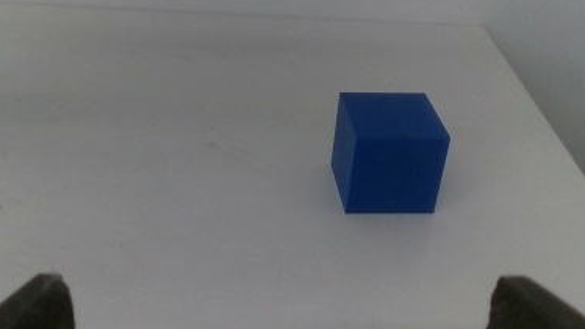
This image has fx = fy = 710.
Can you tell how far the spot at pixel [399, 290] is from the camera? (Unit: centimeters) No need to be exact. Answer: 37 cm.
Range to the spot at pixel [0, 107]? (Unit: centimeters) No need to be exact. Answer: 46 cm.
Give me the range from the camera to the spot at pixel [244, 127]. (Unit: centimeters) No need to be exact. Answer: 48 cm.
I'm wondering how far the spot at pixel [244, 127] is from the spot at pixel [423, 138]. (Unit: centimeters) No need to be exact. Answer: 14 cm.
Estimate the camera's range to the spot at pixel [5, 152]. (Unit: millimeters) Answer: 421 mm.
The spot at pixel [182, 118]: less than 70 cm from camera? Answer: Yes.
